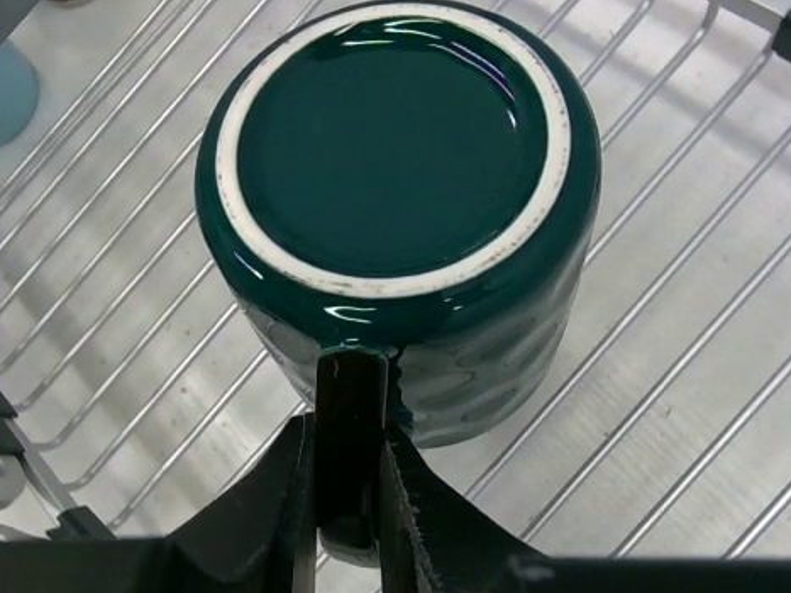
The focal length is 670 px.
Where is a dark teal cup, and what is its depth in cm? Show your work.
Location: (400, 166)
Edges: (338, 349), (472, 7)
Size in pixels = sqrt((472 - 338)^2 + (349 - 7)^2) = 367 px
Real size: about 7.5 cm
Depth = focal length * real size / size in pixels = 670 * 7.5 / 367 = 13.7 cm
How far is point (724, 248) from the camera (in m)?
0.263
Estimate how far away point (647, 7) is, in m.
0.281
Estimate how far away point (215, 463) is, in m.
0.309
